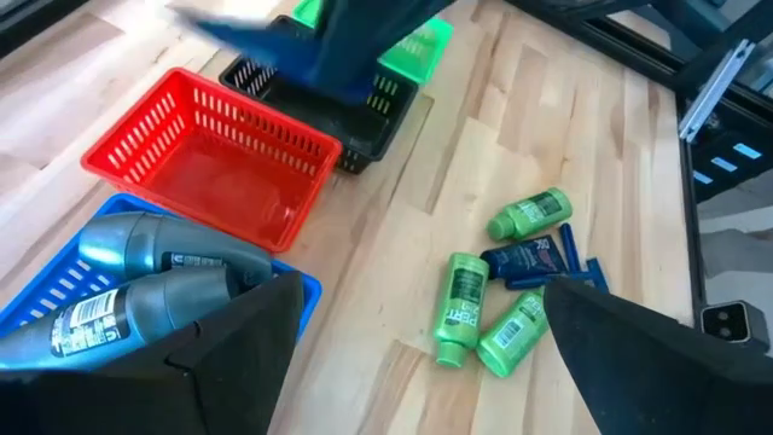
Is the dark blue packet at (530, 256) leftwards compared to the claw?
No
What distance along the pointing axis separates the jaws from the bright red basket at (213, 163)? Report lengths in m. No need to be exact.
Roughly 0.24m
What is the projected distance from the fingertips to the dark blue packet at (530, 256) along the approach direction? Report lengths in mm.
Roughly 245mm
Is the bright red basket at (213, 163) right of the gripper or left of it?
Left
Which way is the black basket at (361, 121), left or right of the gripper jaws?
Left
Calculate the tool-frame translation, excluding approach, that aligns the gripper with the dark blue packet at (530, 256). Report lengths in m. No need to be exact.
Right 0.12m and down 0.10m
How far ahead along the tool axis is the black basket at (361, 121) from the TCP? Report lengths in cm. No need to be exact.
Roughly 32cm
